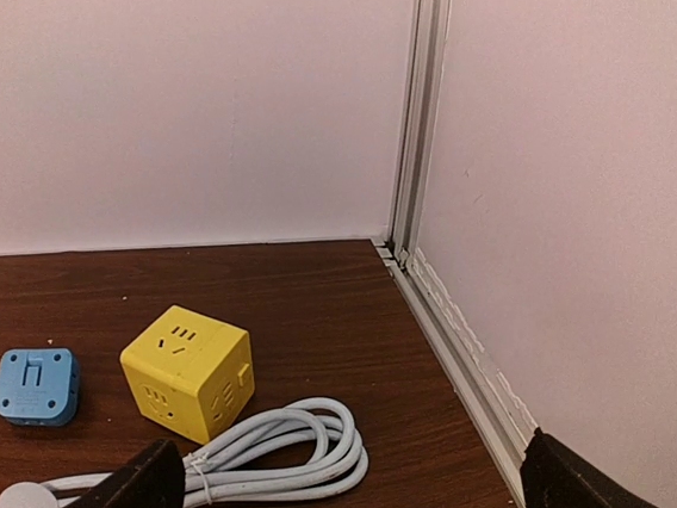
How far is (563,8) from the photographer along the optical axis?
0.217m

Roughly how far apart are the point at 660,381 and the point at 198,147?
459 mm

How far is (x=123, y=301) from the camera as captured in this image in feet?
1.129

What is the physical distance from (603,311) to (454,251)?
20.6cm

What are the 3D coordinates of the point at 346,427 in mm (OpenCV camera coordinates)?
(4, 103, 226)

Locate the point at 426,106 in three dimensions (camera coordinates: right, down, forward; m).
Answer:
(0.098, -0.166, 0.428)

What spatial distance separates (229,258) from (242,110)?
0.161 metres

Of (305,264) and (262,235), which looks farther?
(262,235)

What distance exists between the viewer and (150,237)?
0.457 meters

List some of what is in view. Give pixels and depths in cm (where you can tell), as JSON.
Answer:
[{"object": "coiled white cord", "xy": [283, 451]}, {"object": "yellow cube socket", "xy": [187, 371], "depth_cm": 20.5}]

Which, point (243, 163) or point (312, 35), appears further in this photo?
point (243, 163)

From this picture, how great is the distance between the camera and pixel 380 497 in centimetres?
20.4

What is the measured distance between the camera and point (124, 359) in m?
0.208

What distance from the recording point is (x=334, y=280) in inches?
15.77

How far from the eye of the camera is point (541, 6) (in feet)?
0.778

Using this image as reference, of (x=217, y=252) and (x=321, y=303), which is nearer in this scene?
(x=321, y=303)

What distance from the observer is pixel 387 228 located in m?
0.518

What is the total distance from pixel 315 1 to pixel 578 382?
0.424m
